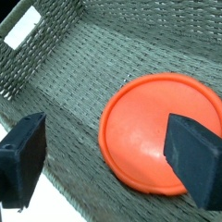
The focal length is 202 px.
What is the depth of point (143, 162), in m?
0.23
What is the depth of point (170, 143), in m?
0.10
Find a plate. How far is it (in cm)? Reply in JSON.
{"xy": [149, 134], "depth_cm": 24.5}
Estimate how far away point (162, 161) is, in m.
0.23
